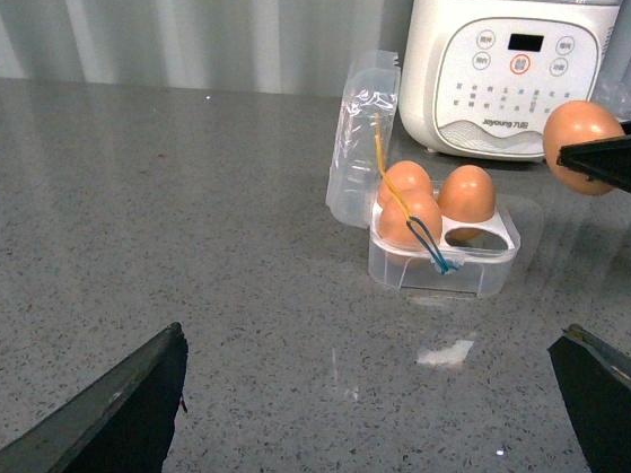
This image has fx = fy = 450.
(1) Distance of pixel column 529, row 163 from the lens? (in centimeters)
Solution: Roughly 51.0 centimeters.
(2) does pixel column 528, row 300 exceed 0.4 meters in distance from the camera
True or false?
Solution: False
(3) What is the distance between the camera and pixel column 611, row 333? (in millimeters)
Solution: It's about 272 millimeters away.
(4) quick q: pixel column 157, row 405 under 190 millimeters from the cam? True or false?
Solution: True
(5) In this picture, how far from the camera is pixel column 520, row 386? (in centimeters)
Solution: 23.4 centimeters, roughly.
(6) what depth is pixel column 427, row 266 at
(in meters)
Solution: Around 0.287 meters.
